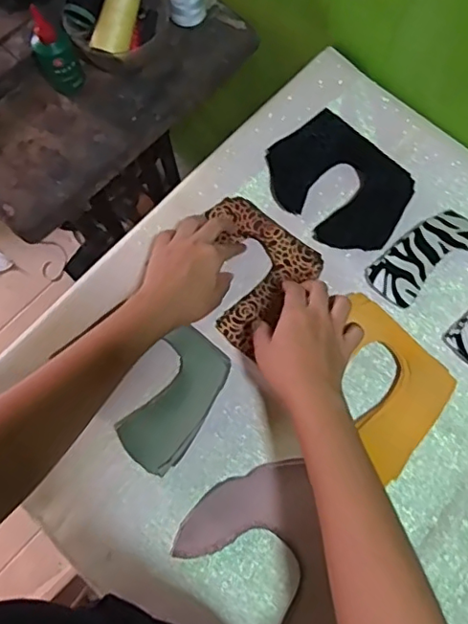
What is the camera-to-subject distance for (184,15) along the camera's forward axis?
0.69 metres

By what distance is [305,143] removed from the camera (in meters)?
0.63

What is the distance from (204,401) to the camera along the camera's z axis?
0.57 meters

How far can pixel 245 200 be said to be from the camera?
2.050 feet

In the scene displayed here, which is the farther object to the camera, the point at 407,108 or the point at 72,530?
the point at 407,108

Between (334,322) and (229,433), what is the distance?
15.7 cm

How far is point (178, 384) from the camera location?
586 millimetres

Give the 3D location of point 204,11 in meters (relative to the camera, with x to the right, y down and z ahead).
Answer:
(-0.038, -0.386, 0.707)

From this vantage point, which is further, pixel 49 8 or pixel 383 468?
pixel 49 8

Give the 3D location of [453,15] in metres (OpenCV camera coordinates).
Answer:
(0.213, -0.287, 0.526)

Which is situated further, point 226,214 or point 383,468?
point 226,214

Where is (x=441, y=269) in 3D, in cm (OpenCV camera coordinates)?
(22.4, -4.6, 60.4)

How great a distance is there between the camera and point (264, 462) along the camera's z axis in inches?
22.53

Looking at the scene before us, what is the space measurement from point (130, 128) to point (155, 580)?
0.49 m

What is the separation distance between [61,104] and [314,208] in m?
0.34

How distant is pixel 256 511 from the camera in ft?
1.83

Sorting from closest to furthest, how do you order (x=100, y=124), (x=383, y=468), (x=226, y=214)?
(x=383, y=468) < (x=226, y=214) < (x=100, y=124)

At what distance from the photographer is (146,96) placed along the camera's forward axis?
0.69m

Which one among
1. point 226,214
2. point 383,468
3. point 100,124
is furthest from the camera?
point 100,124

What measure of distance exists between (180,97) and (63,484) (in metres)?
0.46

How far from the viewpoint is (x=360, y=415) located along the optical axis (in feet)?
1.88

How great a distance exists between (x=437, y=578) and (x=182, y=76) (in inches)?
24.15

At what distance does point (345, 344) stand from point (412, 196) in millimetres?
225
